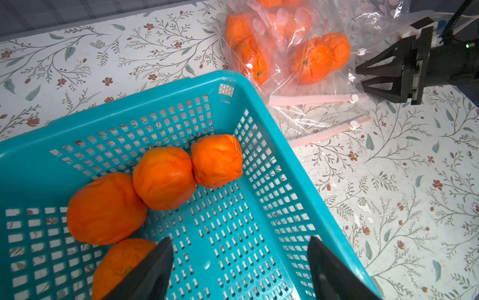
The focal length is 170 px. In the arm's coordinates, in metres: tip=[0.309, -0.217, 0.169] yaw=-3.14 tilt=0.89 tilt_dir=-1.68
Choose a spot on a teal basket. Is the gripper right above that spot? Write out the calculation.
Teal basket: pixel (242, 230)
Spot straight below the gripper: (225, 235)
Gap right in the image ≈ 0.023 m
Gap up in the image ≈ 0.005 m
Image right, in the arm's axes = (cos(yaw), sin(yaw)) = (cos(-3.14), sin(-3.14)) = (-1.000, -0.002)
Image up, in the arm's axes = (-sin(yaw), cos(yaw)) = (0.002, -1.000)
Move = gap right × image right + gap up × image up = 0.023 × (-1.000, -0.002) + 0.005 × (0.002, -1.000) = (-0.023, -0.005) m
Target = tip + move = (0.309, -0.217) + (-0.023, -0.005) = (0.286, -0.222) m
Distance to move = √((-0.023)² + (-0.005)²) = 0.024 m
Lined up (within 0.02 m)? 0.024 ≥ 0.02, so no
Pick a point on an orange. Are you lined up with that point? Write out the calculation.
Orange: pixel (107, 210)
Spot straight below the gripper: (225, 235)
Gap right in the image ≈ -0.120 m
Gap up in the image ≈ 0.023 m
Image right, in the arm's axes = (cos(yaw), sin(yaw)) = (cos(-3.14), sin(-3.14)) = (-1.000, -0.002)
Image up, in the arm's axes = (-sin(yaw), cos(yaw)) = (0.002, -1.000)
Move = gap right × image right + gap up × image up = -0.120 × (-1.000, -0.002) + 0.023 × (0.002, -1.000) = (0.120, -0.023) m
Target = tip + move = (0.309, -0.217) + (0.120, -0.023) = (0.429, -0.240) m
Distance to move = √(0.120² + (-0.023)²) = 0.122 m
Lined up (within 0.02 m)? 0.122 ≥ 0.02, so no
